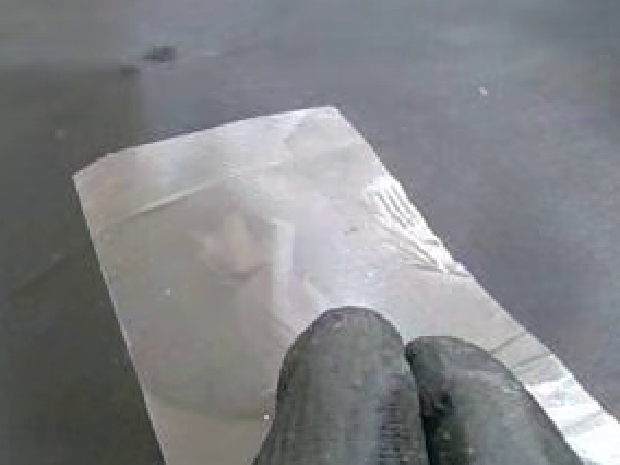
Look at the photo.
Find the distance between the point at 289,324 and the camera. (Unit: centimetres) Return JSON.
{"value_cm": 14.4}
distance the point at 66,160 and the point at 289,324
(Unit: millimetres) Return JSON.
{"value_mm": 91}
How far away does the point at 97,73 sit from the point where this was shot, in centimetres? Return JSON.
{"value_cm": 24.3}
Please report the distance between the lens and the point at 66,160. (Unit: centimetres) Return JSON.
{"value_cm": 21.0}
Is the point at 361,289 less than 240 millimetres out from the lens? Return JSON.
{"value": true}
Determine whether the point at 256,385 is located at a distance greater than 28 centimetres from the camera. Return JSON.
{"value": false}
